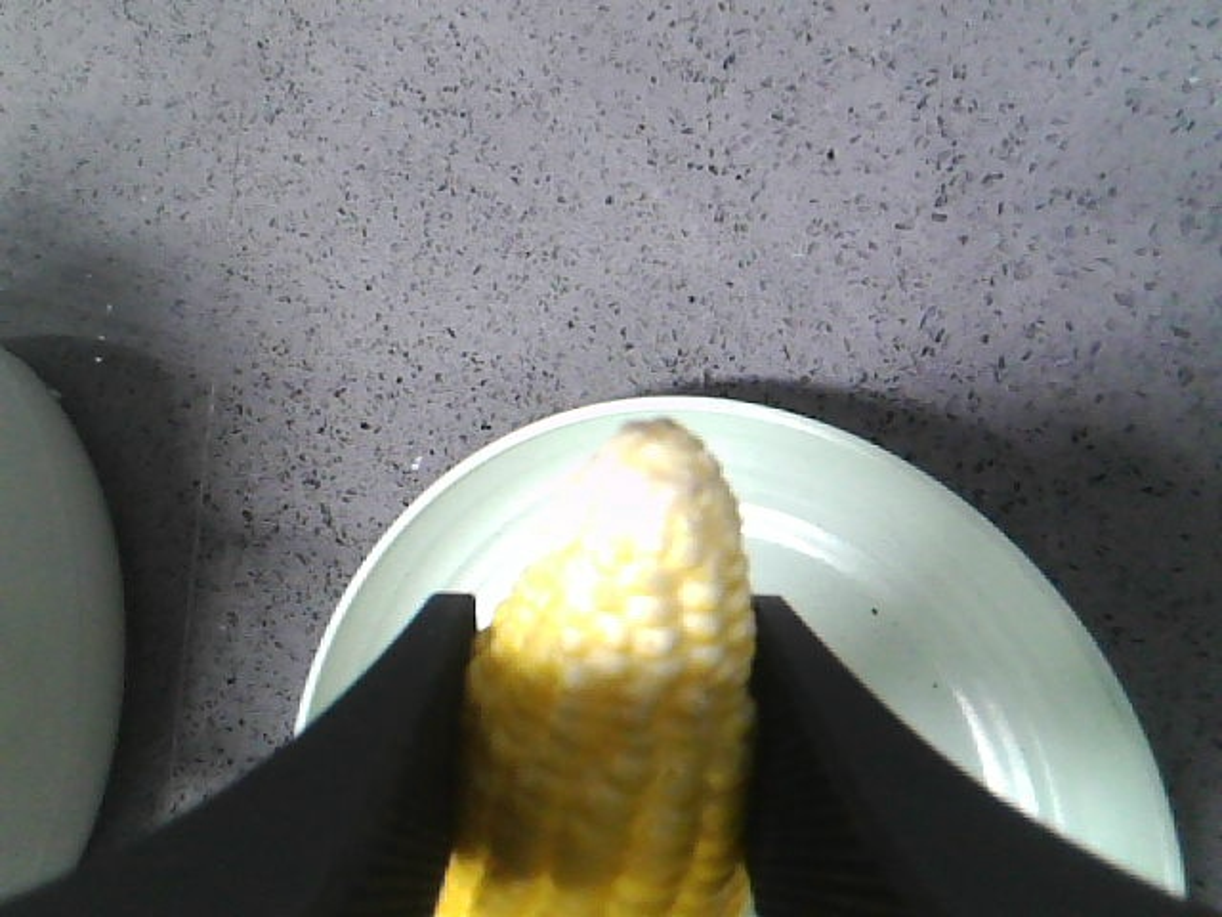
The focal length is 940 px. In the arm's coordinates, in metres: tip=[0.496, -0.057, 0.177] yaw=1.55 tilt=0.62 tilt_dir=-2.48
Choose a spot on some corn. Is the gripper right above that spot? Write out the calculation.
Corn: pixel (608, 715)
Where the gripper would land: (612, 663)
Offset right in the image ≈ 0.009 m
Offset up in the image ≈ -0.001 m
Image right, in the arm's axes = (cos(yaw), sin(yaw)) = (cos(1.55), sin(1.55)) = (0.021, 1.000)
Image up, in the arm's axes = (-sin(yaw), cos(yaw)) = (-1.000, 0.021)
Move = offset right × image right + offset up × image up = 0.009 × (0.021, 1.000) + (-0.001) × (-1.000, 0.021) = (0.001, 0.009) m
Goal = tip + move = (0.496, -0.057) + (0.001, 0.009) = (0.497, -0.048) m
Length of the move = √(0.001² + 0.009²) = 0.009 m
Lined up (within 0.02 m)? 0.009 < 0.02, so yes
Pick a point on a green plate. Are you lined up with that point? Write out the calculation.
Green plate: pixel (936, 610)
Where the gripper would land: (612, 663)
Offset right in the image ≈ 0.032 m
Offset up in the image ≈ 0.002 m
Image right, in the arm's axes = (cos(yaw), sin(yaw)) = (cos(1.55), sin(1.55)) = (0.021, 1.000)
Image up, in the arm's axes = (-sin(yaw), cos(yaw)) = (-1.000, 0.021)
Move = offset right × image right + offset up × image up = 0.032 × (0.021, 1.000) + 0.002 × (-1.000, 0.021) = (-0.001, 0.032) m
Goal = tip + move = (0.496, -0.057) + (-0.001, 0.032) = (0.495, -0.025) m
Length of the move = √((-0.001)² + 0.032²) = 0.032 m
Lined up (within 0.02 m)? 0.032 ≥ 0.02, so no
